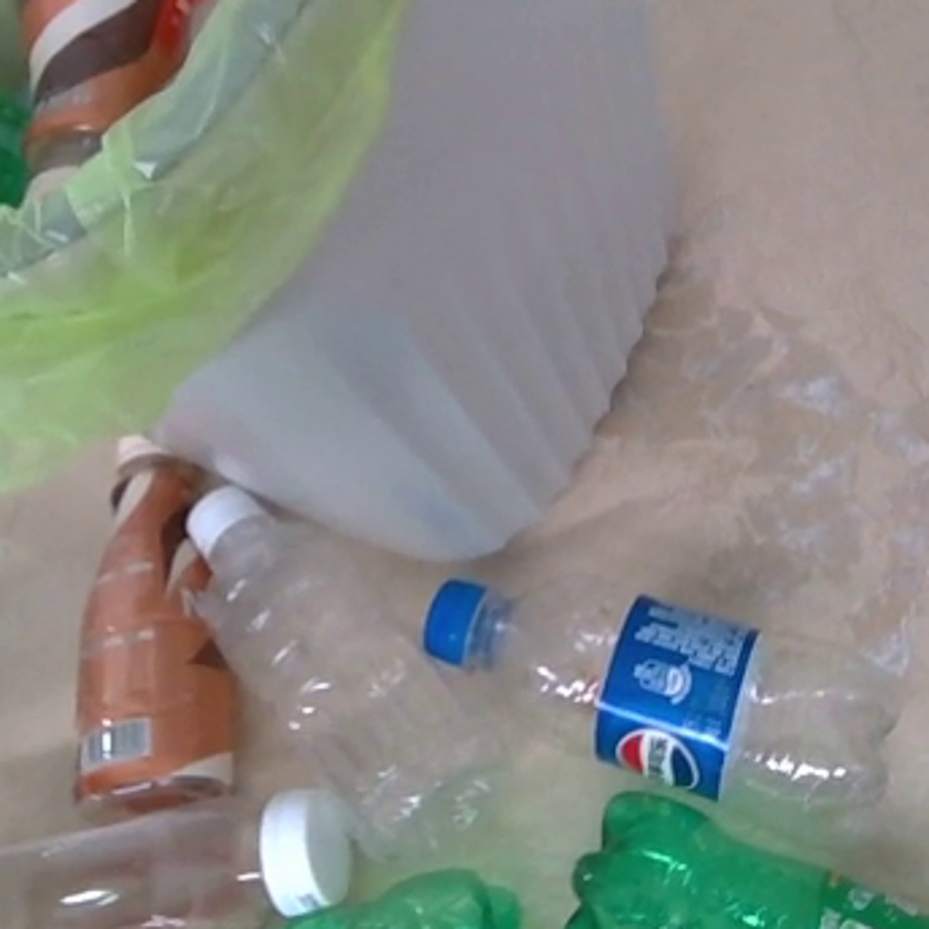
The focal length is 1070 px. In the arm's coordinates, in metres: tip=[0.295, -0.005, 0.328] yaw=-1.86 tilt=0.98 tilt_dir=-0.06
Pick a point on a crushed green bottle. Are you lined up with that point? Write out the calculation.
Crushed green bottle: at (689, 914)
Going straight down, the gripper lands at: (738, 850)
Error right in the image ≈ -0.015 m
Error up in the image ≈ -0.018 m
Image right, in the arm's axes = (cos(yaw), sin(yaw)) = (cos(-1.86), sin(-1.86)) = (-0.285, -0.958)
Image up, in the arm's axes = (-sin(yaw), cos(yaw)) = (0.958, -0.285)
Move = error right × image right + error up × image up = -0.015 × (-0.285, -0.958) + (-0.018) × (0.958, -0.285) = (-0.013, 0.019) m
New position = tip + move = (0.295, -0.005) + (-0.013, 0.019) = (0.282, 0.014) m
Distance to move = √((-0.013)² + 0.019²) = 0.023 m
Lined up (within 0.02 m)? 0.023 ≥ 0.02, so no
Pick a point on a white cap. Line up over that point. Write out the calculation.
White cap: at (306, 827)
Going straight down, the gripper lands at: (738, 850)
Error right in the image ≈ -0.142 m
Error up in the image ≈ 0.007 m
Image right, in the arm's axes = (cos(yaw), sin(yaw)) = (cos(-1.86), sin(-1.86)) = (-0.285, -0.958)
Image up, in the arm's axes = (-sin(yaw), cos(yaw)) = (0.958, -0.285)
Move = error right × image right + error up × image up = -0.142 × (-0.285, -0.958) + 0.007 × (0.958, -0.285) = (0.047, 0.134) m
New position = tip + move = (0.295, -0.005) + (0.047, 0.134) = (0.342, 0.129) m
Distance to move = √(0.047² + 0.134²) = 0.142 m
Already lined up (within 0.02 m)? 0.142 ≥ 0.02, so no
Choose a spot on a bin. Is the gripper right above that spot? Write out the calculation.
Bin: at (360, 260)
Going straight down, the gripper lands at: (738, 850)
Error right in the image ≈ -0.046 m
Error up in the image ≈ 0.103 m
Image right, in the arm's axes = (cos(yaw), sin(yaw)) = (cos(-1.86), sin(-1.86)) = (-0.285, -0.958)
Image up, in the arm's axes = (-sin(yaw), cos(yaw)) = (0.958, -0.285)
Move = error right × image right + error up × image up = -0.046 × (-0.285, -0.958) + 0.103 × (0.958, -0.285) = (0.112, 0.015) m
New position = tip + move = (0.295, -0.005) + (0.112, 0.015) = (0.407, 0.010) m
Distance to move = √(0.112² + 0.015²) = 0.113 m
Lined up (within 0.02 m)? 0.113 ≥ 0.02, so no
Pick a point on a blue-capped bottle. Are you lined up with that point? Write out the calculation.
Blue-capped bottle: at (714, 706)
Going straight down, the gripper lands at: (738, 850)
Error right in the image ≈ -0.002 m
Error up in the image ≈ 0.040 m
Image right, in the arm's axes = (cos(yaw), sin(yaw)) = (cos(-1.86), sin(-1.86)) = (-0.285, -0.958)
Image up, in the arm's axes = (-sin(yaw), cos(yaw)) = (0.958, -0.285)
Move = error right × image right + error up × image up = -0.002 × (-0.285, -0.958) + 0.040 × (0.958, -0.285) = (0.039, -0.009) m
New position = tip + move = (0.295, -0.005) + (0.039, -0.009) = (0.334, -0.014) m
Distance to move = √(0.039² + (-0.009)²) = 0.040 m
Lined up (within 0.02 m)? 0.040 ≥ 0.02, so no
